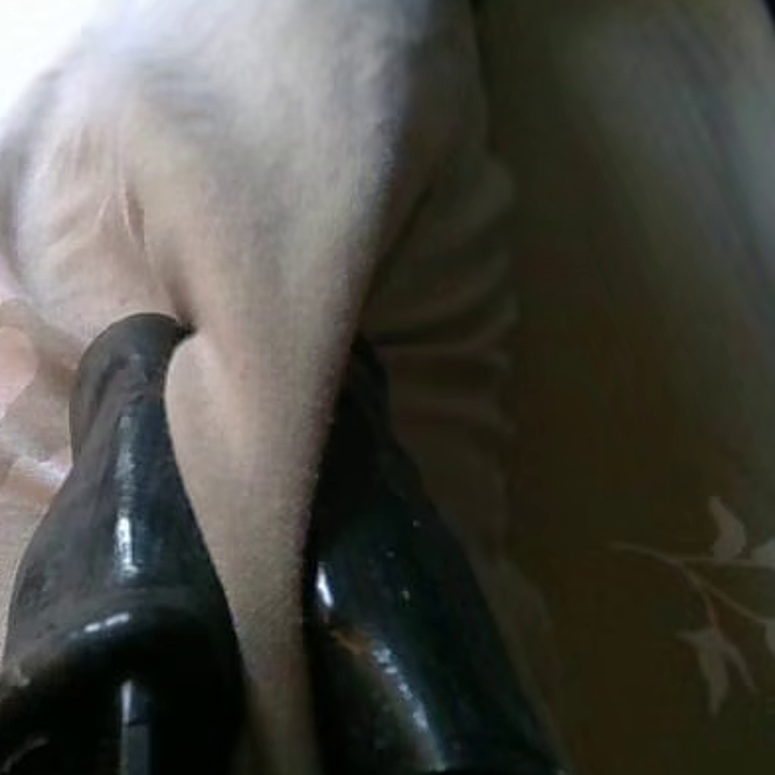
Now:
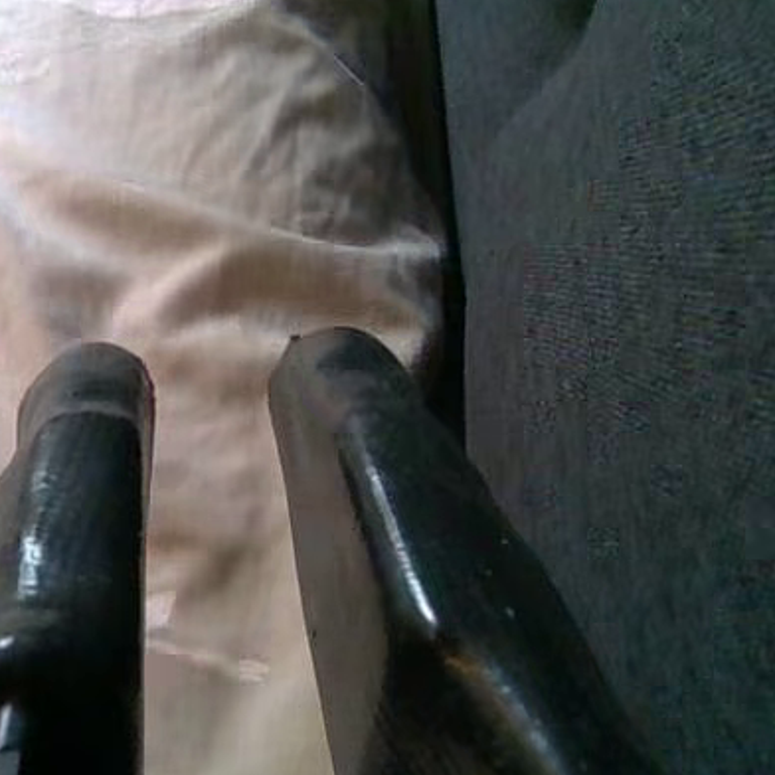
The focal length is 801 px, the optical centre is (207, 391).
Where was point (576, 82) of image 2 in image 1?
out of view
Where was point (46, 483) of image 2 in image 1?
on the gripper
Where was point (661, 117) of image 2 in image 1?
out of view
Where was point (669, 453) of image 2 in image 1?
out of view
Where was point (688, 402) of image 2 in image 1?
out of view
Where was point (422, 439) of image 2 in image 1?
on the gripper
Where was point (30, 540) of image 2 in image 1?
on the gripper
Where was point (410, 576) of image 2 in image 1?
on the gripper
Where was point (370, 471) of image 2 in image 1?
on the gripper
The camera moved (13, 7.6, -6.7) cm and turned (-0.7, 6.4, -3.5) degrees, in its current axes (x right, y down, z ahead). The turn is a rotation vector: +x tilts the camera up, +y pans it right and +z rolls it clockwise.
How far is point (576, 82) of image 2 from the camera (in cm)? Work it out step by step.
Same point in image 1: out of view, so can't triangulate
Depth ≈ 18.0 cm
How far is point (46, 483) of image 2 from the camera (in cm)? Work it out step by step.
Same point in image 1: it moves with the camera, so can't triangulate
Depth ≈ 6.6 cm
